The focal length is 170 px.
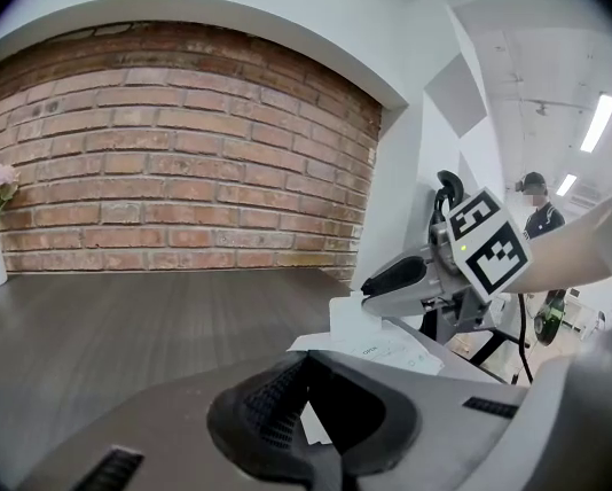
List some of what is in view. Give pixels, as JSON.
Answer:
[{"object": "pack", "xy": [398, 352]}]

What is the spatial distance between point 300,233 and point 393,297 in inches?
16.42

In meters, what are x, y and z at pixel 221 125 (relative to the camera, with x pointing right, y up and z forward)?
(-0.214, 0.313, 0.378)

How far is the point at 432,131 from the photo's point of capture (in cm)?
50.8

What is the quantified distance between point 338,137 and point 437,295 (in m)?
0.586

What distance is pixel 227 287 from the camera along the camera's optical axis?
367 mm

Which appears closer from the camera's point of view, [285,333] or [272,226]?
[285,333]

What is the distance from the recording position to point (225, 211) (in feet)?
1.432

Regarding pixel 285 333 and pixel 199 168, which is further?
pixel 199 168

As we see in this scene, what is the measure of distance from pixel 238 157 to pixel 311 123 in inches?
10.04

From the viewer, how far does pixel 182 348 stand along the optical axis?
0.575 feet

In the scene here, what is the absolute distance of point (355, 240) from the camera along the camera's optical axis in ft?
2.290

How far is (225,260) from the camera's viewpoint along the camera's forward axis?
463mm

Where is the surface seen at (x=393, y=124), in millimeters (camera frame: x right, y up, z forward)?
(340, 483, 572)

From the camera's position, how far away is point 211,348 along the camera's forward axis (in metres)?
0.190

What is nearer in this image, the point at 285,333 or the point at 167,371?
the point at 167,371

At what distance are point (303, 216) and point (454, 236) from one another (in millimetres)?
452

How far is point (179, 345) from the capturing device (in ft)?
0.583
